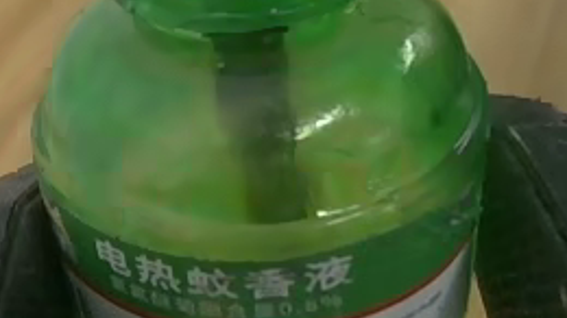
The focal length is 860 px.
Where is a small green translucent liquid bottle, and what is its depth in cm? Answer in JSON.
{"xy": [251, 14], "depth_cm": 7.1}
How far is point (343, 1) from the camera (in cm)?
7.4
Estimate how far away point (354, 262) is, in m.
0.072
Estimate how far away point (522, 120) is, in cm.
8.4
